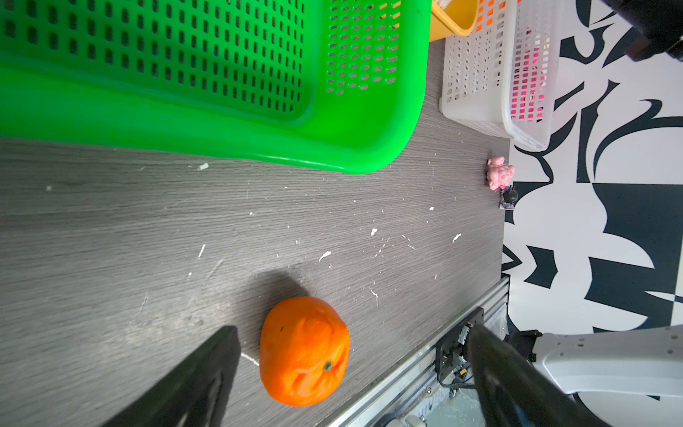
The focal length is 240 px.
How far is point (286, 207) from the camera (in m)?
0.216
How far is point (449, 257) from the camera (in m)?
0.440
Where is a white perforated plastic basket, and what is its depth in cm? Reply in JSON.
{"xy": [499, 63], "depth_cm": 27.7}
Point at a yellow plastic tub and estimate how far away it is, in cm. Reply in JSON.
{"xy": [451, 21], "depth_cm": 25.6}
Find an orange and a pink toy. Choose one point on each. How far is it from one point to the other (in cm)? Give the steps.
Orange: pixel (304, 334), depth: about 17.6 cm
Pink toy: pixel (501, 172), depth: about 50.1 cm
Difference across the image: about 38.6 cm
Depth difference = 50.1 - 17.6 = 32.5 cm
Total distance = sqrt(difference across the image^2 + depth difference^2) = sqrt(38.6^2 + 32.5^2) = 50.5 cm
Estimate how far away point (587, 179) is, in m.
0.566
